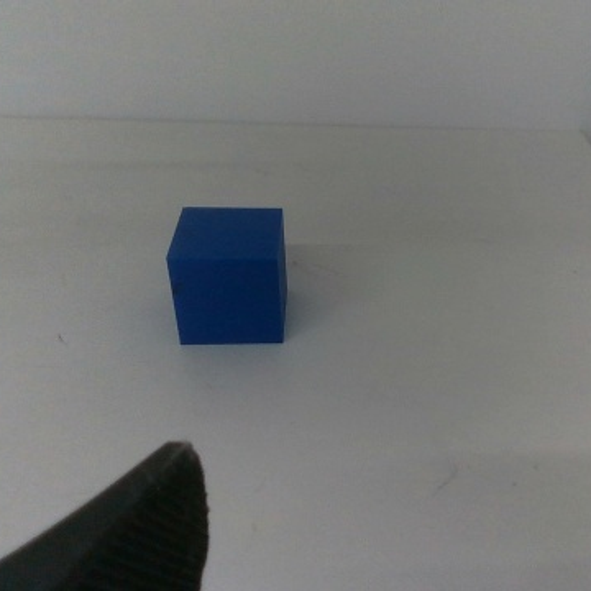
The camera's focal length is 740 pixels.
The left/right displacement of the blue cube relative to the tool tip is 0.088 meters to the left.
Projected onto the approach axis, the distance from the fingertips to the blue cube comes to 0.235 meters.
